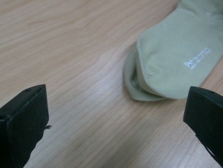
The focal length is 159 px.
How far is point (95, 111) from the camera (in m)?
0.143
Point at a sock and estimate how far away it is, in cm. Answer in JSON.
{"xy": [180, 58], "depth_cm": 17.5}
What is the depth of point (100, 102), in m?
0.148
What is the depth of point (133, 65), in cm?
16.3
